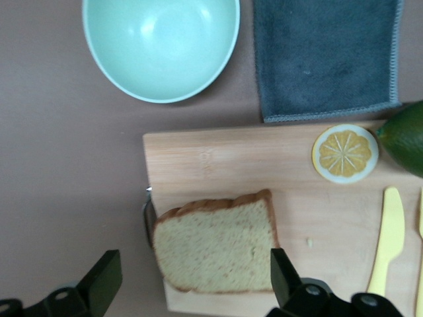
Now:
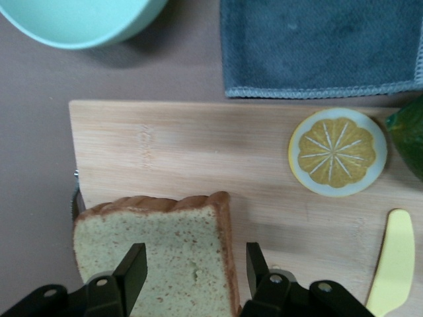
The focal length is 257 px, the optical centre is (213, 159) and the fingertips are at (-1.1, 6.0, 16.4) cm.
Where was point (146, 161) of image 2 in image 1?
[206, 173]
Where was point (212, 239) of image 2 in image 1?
[264, 223]
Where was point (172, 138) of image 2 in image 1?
[227, 154]
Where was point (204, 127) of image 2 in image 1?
[250, 144]
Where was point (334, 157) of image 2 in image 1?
[344, 156]
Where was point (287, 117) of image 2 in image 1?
[309, 133]
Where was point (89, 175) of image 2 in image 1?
[160, 188]
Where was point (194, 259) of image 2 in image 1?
[251, 240]
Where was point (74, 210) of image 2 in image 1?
[145, 218]
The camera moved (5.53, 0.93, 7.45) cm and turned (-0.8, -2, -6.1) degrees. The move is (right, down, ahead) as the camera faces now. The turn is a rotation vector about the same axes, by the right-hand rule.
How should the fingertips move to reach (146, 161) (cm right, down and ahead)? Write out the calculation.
Match in image 1: (206, 173)
Lens distortion: small
With the camera's turn undone = (206, 173) rotated by (0.8, 2, 6.1) degrees = (214, 169)
Parallax in x = 214 - 146 = 68 px
Pixels from centre = 214 - 213 = 1 px
Depth = (focal length * move right - pixels from centre * move ahead) / parallax = (257 * 5.53 - 1 * 7.45) / 68 = (1421.21 - 7.45) / 68 = 1413.76 / 68 = 20.8 cm
Right of the camera = (x - centre x) * depth / focal length = (146 - 213) * 20.8 / 257 = -5.4 cm
Down from the camera = (y - centre y) * depth / focal length = (161 - 159) * 20.8 / 257 = 0.2 cm
From the fingertips = (right, down, depth) - fingertips = (-5.4, 0.2, 20.8) - (-1.1, 6.0, 16.4) = (-4.3, -5.8, 4.4) cm
Would the fingertips close on that exact spot? no
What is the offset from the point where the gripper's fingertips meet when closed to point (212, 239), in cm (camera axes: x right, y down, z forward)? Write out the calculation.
Match in image 1: (264, 223)
Lens distortion: small
With the camera's turn undone = (264, 223) rotated by (0.8, 2, 6.1) degrees = (266, 225)
Parallax in x = 266 - 212 = 54 px
Pixels from centre = 266 - 213 = 53 px
Depth = (focal length * move right - pixels from centre * move ahead) / parallax = (257 * 5.53 - 53 * 7.45) / 54 = (1421.21 - 394.85) / 54 = 1026.36 / 54 = 19.0 cm
Right of the camera = (x - centre x) * depth / focal length = (212 - 213) * 19.0 / 257 = -0.1 cm
Down from the camera = (y - centre y) * depth / focal length = (239 - 159) * 19.0 / 257 = 5.9 cm
From the fingertips = (right, down, depth) - fingertips = (-0.1, 5.9, 19.0) - (-1.1, 6.0, 16.4) = (1.0, -0.1, 2.6) cm
Would the fingertips close on that exact spot? no
